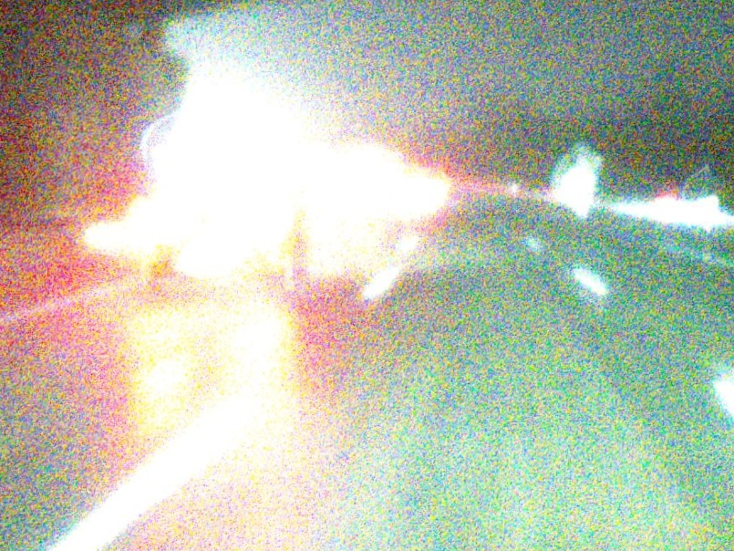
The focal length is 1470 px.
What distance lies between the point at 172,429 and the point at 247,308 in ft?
30.4

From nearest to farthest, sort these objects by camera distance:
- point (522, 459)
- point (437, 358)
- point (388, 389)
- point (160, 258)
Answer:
point (522, 459) → point (388, 389) → point (437, 358) → point (160, 258)

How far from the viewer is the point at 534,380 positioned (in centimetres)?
1159

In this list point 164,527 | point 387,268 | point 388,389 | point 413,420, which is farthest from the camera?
point 387,268

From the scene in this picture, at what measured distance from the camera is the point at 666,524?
6692 millimetres

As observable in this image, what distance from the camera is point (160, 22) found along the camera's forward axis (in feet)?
116

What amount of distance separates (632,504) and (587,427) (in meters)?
2.44

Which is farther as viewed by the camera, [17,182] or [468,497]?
[17,182]

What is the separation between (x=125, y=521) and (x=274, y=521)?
2.34 feet

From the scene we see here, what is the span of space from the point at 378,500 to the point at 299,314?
37.4 ft

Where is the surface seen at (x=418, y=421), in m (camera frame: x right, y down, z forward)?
(0.34, 0.90, 9.72)

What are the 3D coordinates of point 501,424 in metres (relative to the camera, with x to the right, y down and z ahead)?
(0.86, 0.91, 9.45)

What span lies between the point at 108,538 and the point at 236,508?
0.64 metres

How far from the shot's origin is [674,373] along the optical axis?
12068 millimetres

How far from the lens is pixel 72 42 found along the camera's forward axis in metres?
26.3

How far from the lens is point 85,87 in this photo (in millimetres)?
26994

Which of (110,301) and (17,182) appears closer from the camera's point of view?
(110,301)

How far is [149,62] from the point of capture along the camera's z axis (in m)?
32.5

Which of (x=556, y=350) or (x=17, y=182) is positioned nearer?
(x=556, y=350)

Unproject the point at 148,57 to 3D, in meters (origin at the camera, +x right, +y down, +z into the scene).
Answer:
(-4.61, -4.45, 32.06)

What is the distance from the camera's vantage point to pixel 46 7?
24570 millimetres

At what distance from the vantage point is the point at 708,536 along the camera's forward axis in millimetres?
6423

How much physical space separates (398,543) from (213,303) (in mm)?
12553
